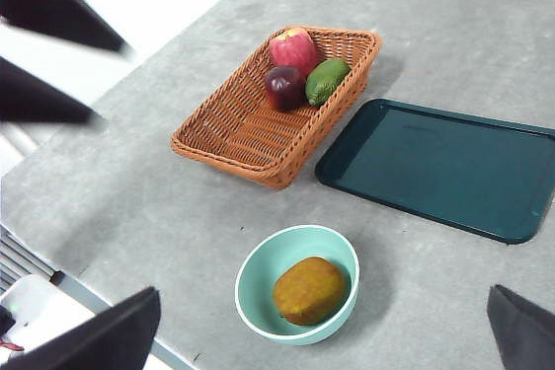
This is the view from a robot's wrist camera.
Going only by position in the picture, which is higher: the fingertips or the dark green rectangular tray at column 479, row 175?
The dark green rectangular tray at column 479, row 175

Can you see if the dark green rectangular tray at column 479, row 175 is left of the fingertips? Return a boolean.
False

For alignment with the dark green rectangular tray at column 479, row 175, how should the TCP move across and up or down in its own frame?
Right by 17.4 cm, down by 9.0 cm

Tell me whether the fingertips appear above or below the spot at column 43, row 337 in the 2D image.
Above

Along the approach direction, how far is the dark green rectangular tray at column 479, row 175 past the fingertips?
37.0 cm

